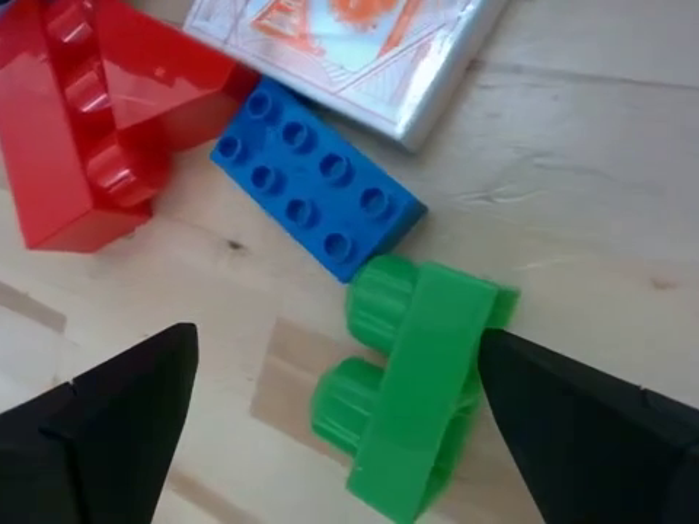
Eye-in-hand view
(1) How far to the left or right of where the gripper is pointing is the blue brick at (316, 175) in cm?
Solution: 0.4 cm to the left.
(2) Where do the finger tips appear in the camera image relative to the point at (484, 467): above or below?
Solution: Above.
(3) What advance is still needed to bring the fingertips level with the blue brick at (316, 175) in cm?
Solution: Approximately 4.4 cm.
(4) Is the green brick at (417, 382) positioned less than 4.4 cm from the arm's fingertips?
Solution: Yes.
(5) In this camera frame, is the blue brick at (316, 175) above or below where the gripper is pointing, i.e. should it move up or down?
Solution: Up.
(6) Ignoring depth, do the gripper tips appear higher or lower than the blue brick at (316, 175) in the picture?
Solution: Lower.
